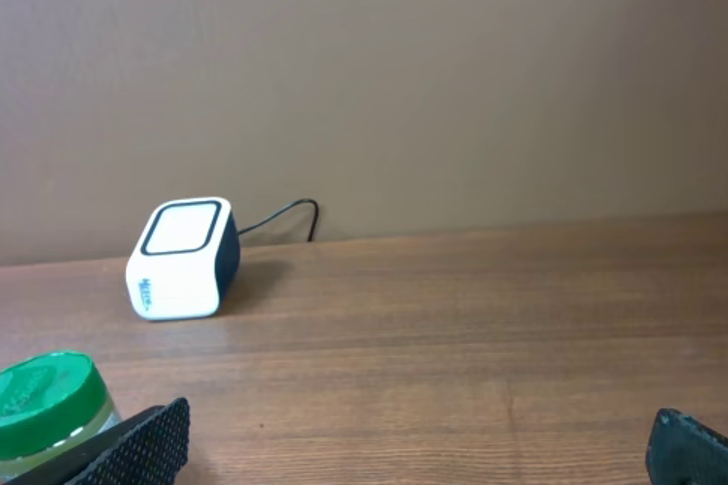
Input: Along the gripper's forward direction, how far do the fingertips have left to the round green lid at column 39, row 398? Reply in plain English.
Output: The gripper's remaining advance to be level with the round green lid at column 39, row 398 is 0.135 meters.
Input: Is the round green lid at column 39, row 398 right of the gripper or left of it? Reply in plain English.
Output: To center on the round green lid at column 39, row 398, the arm must translate left.
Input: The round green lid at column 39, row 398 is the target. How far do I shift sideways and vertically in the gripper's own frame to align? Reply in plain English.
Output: To center the round green lid at column 39, row 398 on the tool axis, the gripper moves 0.207 meters left and 0.113 meters down.
